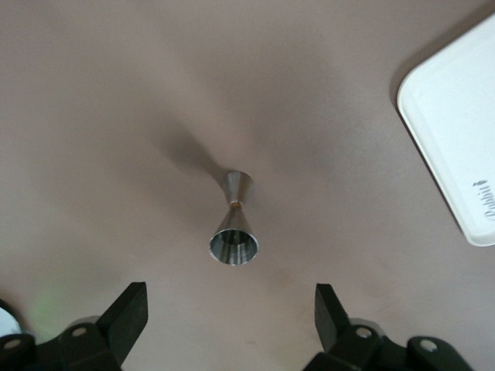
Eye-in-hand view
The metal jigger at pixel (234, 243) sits 12.2 inches from the camera.
